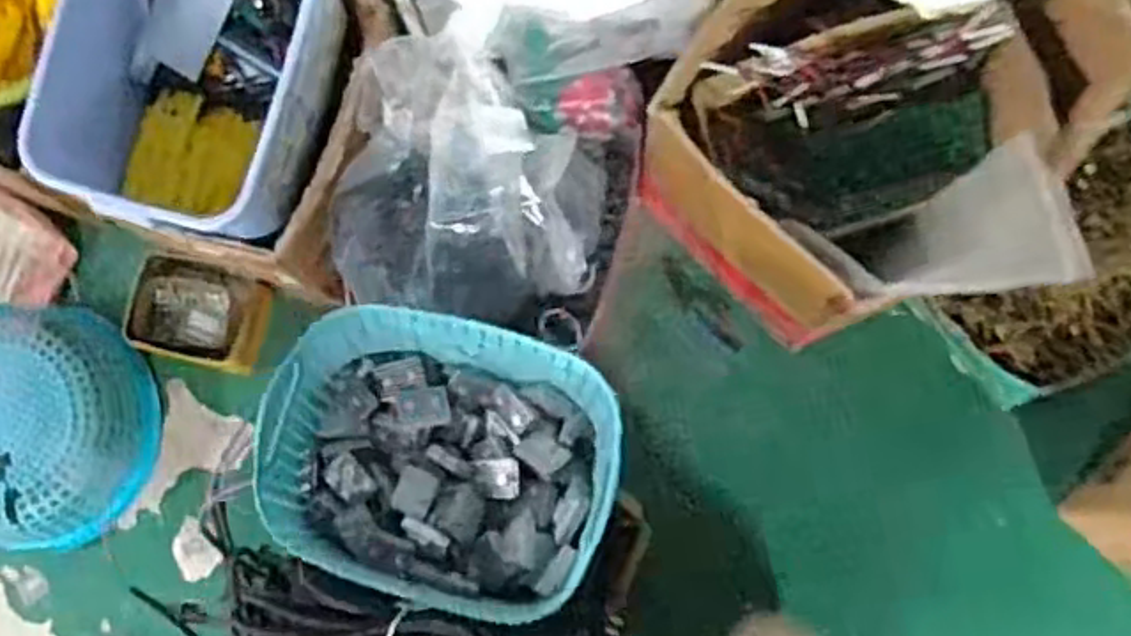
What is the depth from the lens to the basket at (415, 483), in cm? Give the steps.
Edge pixels: (253, 465), (623, 465)
Real size across the view ≈ 32.0 cm
Size in pixels = 623 - 253 = 370 px
Focal length ≈ 990 px
Depth = focal length × real size / size in pixels = 990 × 32.0 / 370 = 85.6 cm
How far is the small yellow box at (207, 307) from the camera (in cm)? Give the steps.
Edge pixels: (130, 296), (267, 332)
Real size across the view ≈ 17.6 cm
Size in pixels = √((267 - 130)² + (332 - 296)²) = 142 px
Depth = focal length × real size / size in pixels = 990 × 17.6 / 142 = 122.7 cm
